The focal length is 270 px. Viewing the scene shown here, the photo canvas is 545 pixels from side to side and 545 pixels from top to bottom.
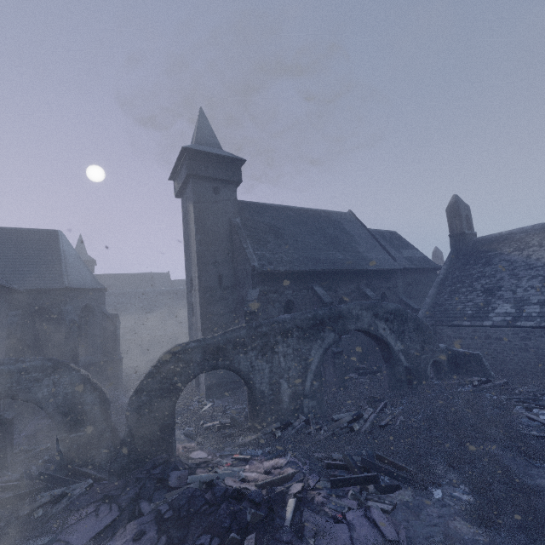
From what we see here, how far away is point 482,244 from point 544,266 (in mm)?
5252

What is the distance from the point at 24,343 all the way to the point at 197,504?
14608mm

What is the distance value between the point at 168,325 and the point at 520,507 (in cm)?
3447

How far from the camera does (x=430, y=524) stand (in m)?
5.96

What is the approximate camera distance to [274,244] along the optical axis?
1809 cm

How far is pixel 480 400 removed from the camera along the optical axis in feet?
38.8

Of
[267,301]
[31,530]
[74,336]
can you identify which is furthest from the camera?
[74,336]

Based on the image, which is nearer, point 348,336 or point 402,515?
point 402,515

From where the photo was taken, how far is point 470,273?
65.6 ft

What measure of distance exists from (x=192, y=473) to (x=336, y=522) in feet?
15.3

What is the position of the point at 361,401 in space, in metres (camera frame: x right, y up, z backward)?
(4.17, -6.05, -12.77)

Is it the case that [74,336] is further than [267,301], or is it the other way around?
[74,336]

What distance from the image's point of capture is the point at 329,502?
6.91 metres

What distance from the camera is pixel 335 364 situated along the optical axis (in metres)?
15.9

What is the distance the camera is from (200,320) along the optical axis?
1616cm

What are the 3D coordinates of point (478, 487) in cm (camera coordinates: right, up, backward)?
(517, -541, -686)

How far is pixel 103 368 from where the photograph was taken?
19531 millimetres

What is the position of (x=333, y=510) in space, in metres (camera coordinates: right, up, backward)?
(1.49, -5.81, -6.66)

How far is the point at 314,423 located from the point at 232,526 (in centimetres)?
554

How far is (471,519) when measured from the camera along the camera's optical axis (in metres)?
6.06

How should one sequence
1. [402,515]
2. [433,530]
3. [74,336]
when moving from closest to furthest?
[433,530] → [402,515] → [74,336]

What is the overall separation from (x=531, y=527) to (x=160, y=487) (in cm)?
853

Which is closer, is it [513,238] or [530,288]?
[530,288]
